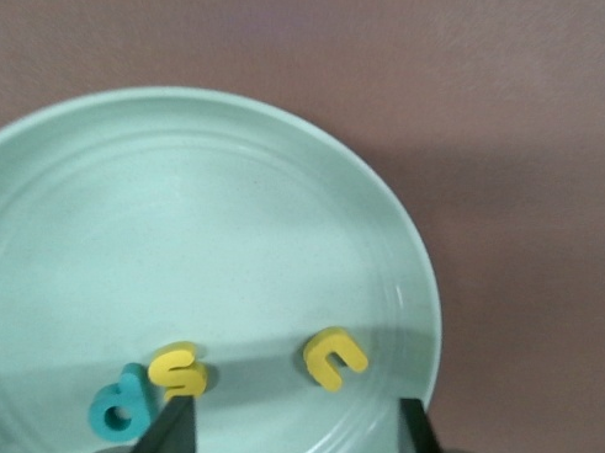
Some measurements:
viewer distance to the green plate near (118, 219): 18.5 centimeters
Distance (the spot at (128, 203), the green plate near (118, 219)): 0.7 centimeters
the spot at (295, 60) to the spot at (261, 443) dist: 16.5 centimeters
